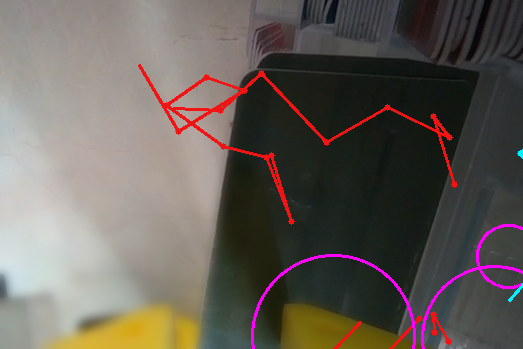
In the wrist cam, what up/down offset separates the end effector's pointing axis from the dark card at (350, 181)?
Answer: Up by 1.3 inches.
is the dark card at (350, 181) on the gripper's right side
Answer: Yes.
